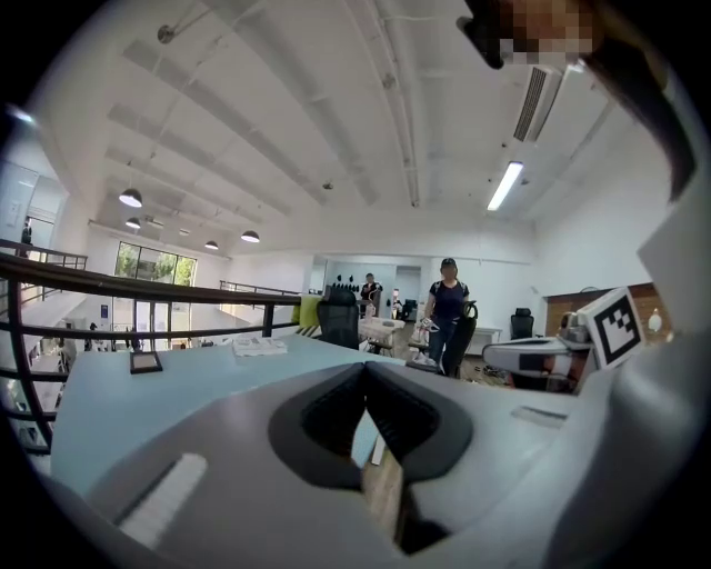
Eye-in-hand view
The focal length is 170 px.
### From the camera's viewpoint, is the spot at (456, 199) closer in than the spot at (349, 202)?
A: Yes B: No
A

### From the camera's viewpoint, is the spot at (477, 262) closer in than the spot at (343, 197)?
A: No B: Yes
B

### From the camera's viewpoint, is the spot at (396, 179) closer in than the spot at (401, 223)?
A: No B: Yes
B

